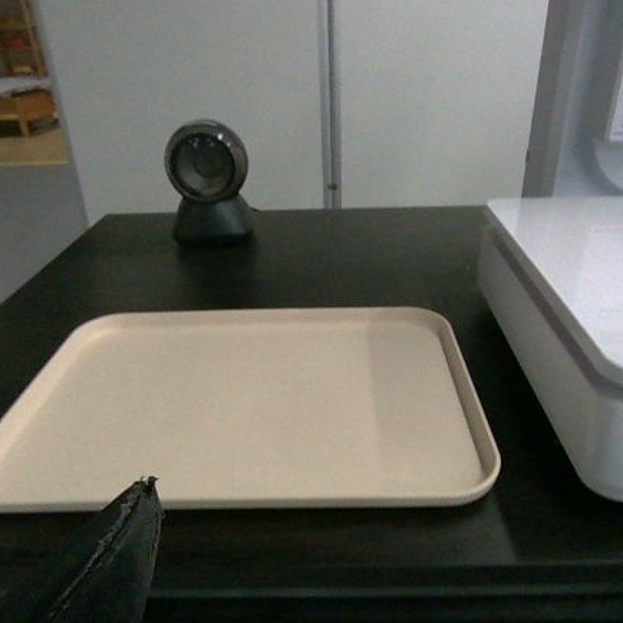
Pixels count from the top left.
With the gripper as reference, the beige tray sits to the left.
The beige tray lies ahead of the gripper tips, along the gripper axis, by 9.7 in.
